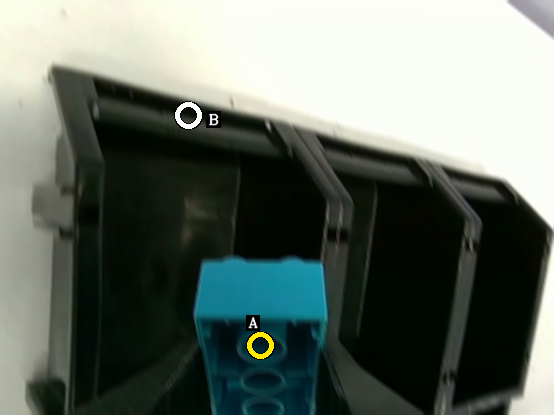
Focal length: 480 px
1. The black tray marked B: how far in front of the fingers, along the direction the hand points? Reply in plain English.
Around 11 cm forward.
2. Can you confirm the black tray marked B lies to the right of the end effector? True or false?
False.
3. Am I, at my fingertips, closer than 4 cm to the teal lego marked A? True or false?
True.
